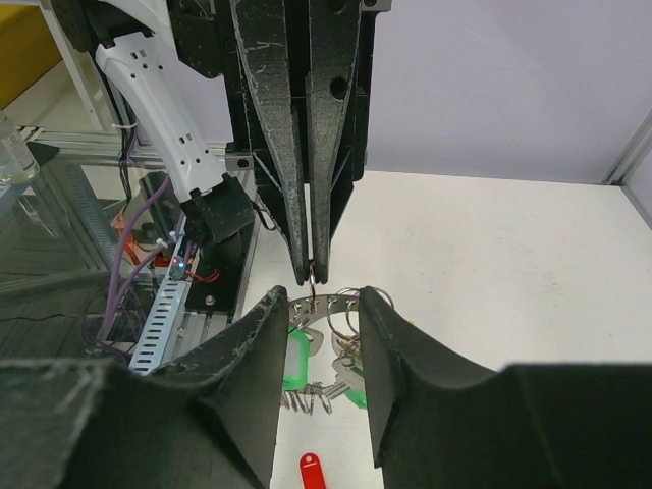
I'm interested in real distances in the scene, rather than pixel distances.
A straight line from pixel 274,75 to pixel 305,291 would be 44 cm long.
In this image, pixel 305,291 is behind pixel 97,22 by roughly 16 cm.
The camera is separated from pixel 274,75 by 16 cm.
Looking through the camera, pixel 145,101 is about 46 cm away.
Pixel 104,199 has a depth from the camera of 82 cm.
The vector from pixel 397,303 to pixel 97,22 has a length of 50 cm.
